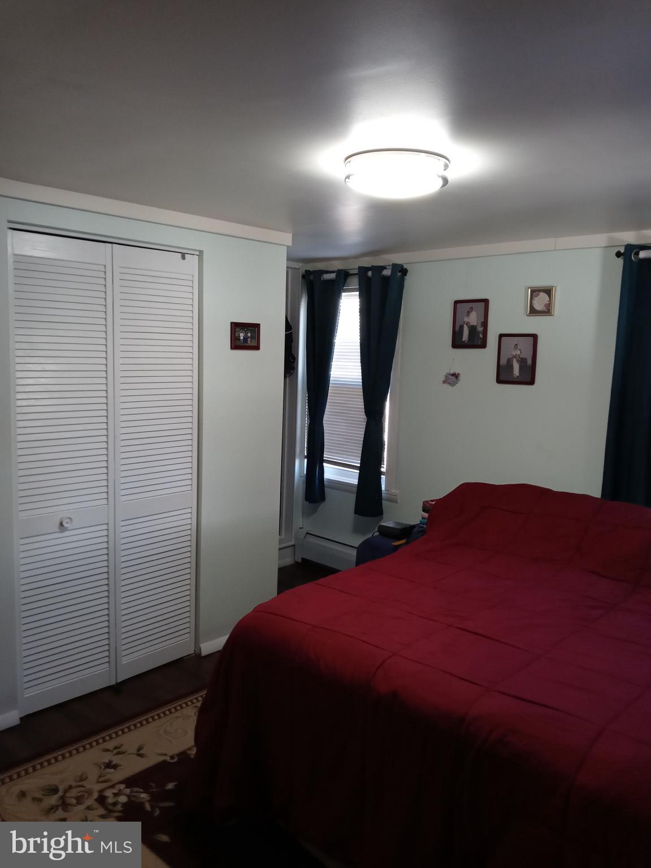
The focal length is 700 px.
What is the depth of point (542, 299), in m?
3.77
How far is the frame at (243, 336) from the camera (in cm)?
357.2
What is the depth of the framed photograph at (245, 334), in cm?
357.2
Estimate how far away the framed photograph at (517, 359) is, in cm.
389.8
